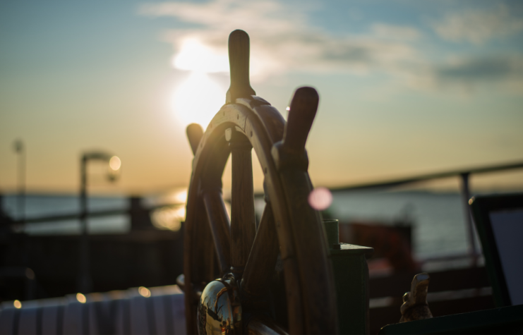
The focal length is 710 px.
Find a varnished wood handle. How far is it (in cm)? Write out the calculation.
Pixel: (239, 66)
Edges: (238, 29), (239, 97)
Size in the image = √((239 - 238)² + (97 - 29)²) = 68 px
Real size ≈ 16.4 cm
Depth = focal length × real size / size in the image = 710 × 16.4 / 68 = 171.2 cm
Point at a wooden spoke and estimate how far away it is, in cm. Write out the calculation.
Pixel: (241, 202)
Edges: (239, 275), (241, 134)
Size in the image = √((241 - 239)² + (275 - 134)²) = 141 px
Real size ≈ 34.4 cm
Depth = focal length × real size / size in the image = 710 × 34.4 / 141 = 173.2 cm
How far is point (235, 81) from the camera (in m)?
1.702
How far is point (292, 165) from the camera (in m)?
1.494
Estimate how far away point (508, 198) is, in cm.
195.6
